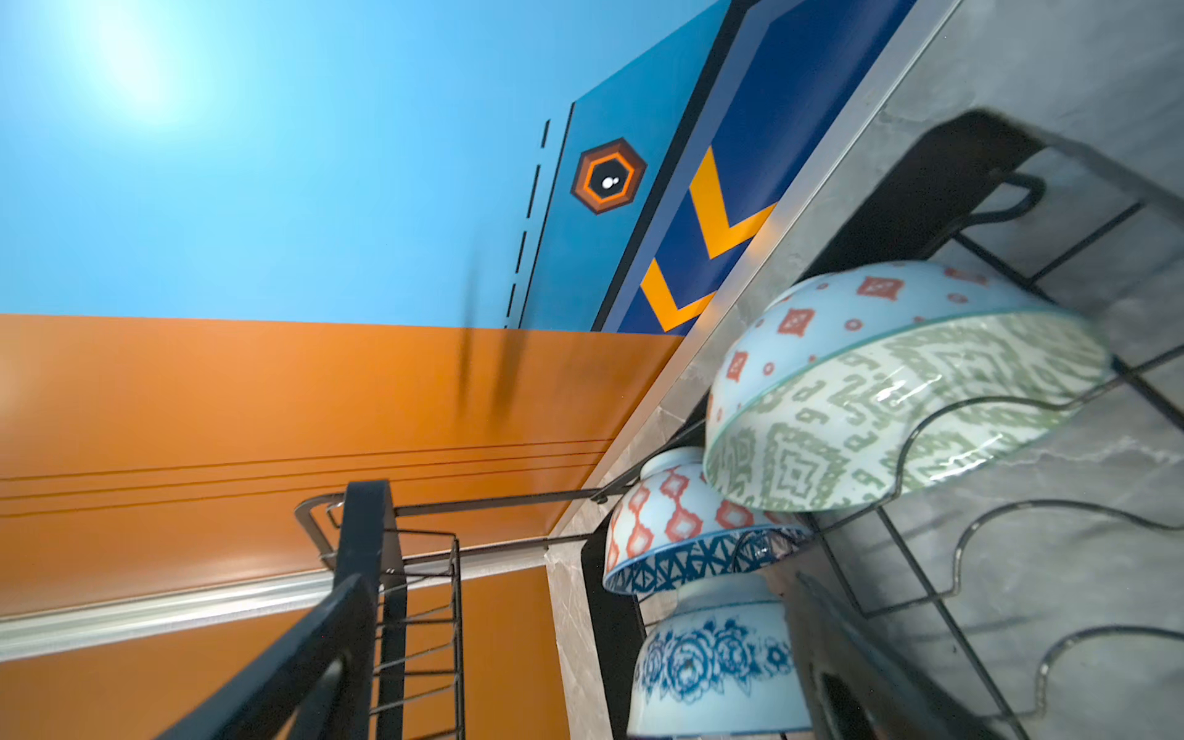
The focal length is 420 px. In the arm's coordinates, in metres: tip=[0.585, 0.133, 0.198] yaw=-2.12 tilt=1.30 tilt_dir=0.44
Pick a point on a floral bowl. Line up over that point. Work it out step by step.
Floral bowl: pixel (717, 682)
Spot straight below the gripper: (1037, 518)
Offset right in the picture ≈ -0.056 m
Offset up in the picture ≈ -0.064 m
Picture right, in the arm's axes = (cos(yaw), sin(yaw)) = (cos(-2.12), sin(-2.12)) = (-0.522, -0.853)
Picture up, in the arm's axes = (-sin(yaw), cos(yaw)) = (0.853, -0.522)
Move = offset right × picture right + offset up × picture up = -0.056 × (-0.522, -0.853) + (-0.064) × (0.853, -0.522) = (-0.025, 0.081) m
New position = tip + move = (0.585, 0.133) + (-0.025, 0.081) = (0.560, 0.214) m
Distance to move = √((-0.025)² + 0.081²) = 0.085 m
Lined up to begin with (within 0.02 m)? 0.085 ≥ 0.02, so no
